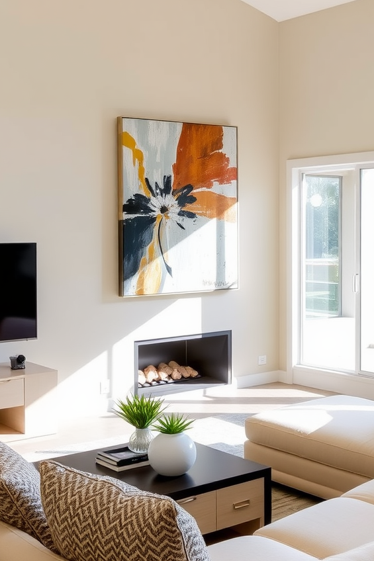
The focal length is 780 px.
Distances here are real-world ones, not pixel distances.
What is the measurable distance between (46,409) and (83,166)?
73.6 inches

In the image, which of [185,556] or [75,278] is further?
[75,278]

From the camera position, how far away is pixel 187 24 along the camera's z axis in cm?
660

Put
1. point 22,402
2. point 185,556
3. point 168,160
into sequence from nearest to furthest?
point 185,556 < point 22,402 < point 168,160

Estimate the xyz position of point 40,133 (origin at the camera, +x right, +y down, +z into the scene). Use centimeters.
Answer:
(-109, -109, 583)

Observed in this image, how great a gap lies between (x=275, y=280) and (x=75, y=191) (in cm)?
233

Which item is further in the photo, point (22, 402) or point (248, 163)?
point (248, 163)

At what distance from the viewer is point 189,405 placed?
21.3 feet

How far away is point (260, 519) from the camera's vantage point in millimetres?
3537

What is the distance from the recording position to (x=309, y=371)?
23.5ft

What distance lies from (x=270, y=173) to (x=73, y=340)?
100 inches

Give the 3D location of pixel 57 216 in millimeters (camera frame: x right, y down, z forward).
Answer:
(-982, -486, 5936)

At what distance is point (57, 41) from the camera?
5875 millimetres

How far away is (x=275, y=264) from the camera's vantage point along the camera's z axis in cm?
743

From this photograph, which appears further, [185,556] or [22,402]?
[22,402]

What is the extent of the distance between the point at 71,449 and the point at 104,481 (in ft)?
11.7

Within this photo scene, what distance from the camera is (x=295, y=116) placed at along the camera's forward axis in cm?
713

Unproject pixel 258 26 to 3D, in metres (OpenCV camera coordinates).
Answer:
(0.66, -2.35, 7.11)

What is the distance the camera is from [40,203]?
5.85 metres

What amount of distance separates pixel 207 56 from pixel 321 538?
16.5 feet

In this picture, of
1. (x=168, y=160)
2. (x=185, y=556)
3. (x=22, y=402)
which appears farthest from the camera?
(x=168, y=160)

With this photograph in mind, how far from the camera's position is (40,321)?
19.4ft

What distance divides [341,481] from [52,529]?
89.5 inches
